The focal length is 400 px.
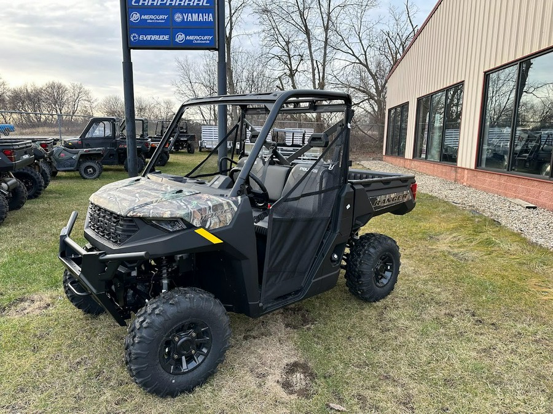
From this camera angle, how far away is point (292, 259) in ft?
9.63

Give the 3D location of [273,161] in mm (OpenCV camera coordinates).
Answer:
(-25, -412, 3584)

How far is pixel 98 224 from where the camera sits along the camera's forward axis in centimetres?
261

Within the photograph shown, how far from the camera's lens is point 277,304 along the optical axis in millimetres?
2852

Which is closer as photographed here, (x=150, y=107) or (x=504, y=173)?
(x=504, y=173)

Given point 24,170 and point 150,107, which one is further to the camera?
point 150,107

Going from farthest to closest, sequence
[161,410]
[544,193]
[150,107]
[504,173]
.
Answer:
[150,107], [504,173], [544,193], [161,410]

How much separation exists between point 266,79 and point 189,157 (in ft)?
81.3

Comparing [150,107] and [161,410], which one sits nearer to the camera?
[161,410]

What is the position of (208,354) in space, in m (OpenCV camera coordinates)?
(-0.43, 0.95, 2.53)

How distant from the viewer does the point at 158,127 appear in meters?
18.7

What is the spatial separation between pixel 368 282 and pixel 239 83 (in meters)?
24.2

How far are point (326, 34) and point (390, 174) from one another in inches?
1031

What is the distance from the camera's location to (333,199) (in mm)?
3215

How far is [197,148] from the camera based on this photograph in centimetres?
471

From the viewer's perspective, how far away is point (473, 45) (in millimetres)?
9578

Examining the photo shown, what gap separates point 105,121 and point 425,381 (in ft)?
41.7

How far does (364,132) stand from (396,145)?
7.27 meters

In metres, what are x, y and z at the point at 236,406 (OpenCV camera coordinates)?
(-0.24, 1.21, 2.39)

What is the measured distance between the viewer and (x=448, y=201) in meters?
8.21

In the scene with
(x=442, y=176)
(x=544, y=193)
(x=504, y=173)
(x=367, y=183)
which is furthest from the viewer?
(x=442, y=176)

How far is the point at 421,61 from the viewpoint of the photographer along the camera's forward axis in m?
13.7

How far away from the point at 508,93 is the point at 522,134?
40.0 inches
